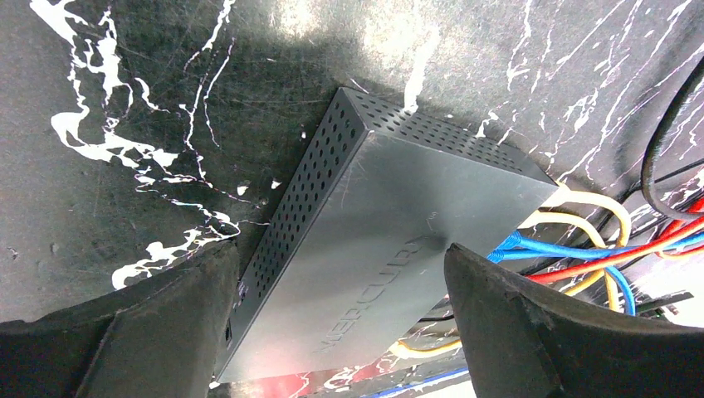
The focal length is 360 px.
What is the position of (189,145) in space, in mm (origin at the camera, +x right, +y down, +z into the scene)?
(-48, -18, 110)

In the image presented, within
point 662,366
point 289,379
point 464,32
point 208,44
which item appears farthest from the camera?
point 289,379

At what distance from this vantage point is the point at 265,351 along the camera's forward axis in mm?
171

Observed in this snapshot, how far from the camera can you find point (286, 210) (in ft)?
0.43

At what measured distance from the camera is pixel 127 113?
0.10m

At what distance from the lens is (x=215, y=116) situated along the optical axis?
0.348 ft

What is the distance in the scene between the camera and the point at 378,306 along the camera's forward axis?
0.17m

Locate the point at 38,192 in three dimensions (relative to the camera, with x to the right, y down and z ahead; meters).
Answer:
(-0.092, -0.003, 0.106)

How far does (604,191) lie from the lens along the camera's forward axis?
0.713ft

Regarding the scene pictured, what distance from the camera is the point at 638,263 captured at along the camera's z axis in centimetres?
34.7

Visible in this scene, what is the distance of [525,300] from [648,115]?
0.507 ft

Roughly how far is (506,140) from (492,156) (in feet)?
0.09

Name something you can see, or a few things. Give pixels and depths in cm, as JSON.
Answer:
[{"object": "switch", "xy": [391, 215], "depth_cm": 12.6}]

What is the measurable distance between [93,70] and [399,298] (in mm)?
148

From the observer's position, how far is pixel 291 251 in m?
0.12

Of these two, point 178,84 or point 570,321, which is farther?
point 178,84

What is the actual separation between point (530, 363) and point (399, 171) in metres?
0.06

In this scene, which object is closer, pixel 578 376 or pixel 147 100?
pixel 578 376
